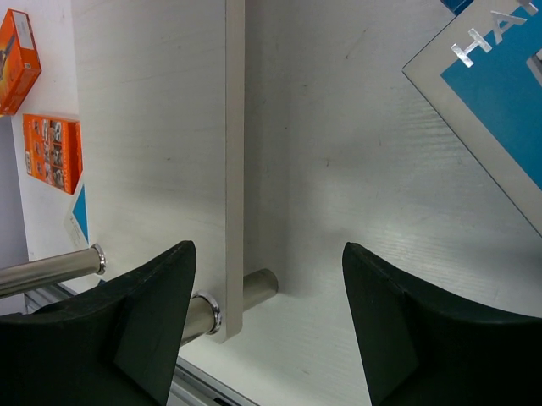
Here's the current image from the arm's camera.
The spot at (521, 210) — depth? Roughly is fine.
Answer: 14 centimetres.
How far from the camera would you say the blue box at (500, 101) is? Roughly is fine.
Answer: 14 centimetres.
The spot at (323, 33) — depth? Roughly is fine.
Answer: 22 centimetres.
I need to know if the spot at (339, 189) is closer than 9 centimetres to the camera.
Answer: Nope.
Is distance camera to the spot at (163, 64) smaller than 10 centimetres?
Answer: Nope.
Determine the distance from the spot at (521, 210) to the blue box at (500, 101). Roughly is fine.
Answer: 5 centimetres.
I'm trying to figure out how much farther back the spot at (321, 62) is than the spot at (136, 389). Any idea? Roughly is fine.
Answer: 14 centimetres.
